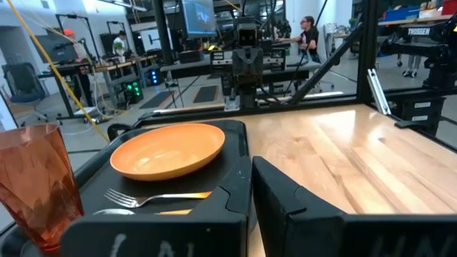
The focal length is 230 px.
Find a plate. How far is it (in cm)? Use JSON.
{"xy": [172, 150], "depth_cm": 58.1}
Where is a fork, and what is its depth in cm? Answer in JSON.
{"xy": [129, 202], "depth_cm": 40.5}
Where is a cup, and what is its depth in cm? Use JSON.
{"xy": [40, 198], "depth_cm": 28.8}
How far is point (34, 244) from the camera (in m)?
0.311
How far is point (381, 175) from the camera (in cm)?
38.4
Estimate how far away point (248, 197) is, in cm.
6.9
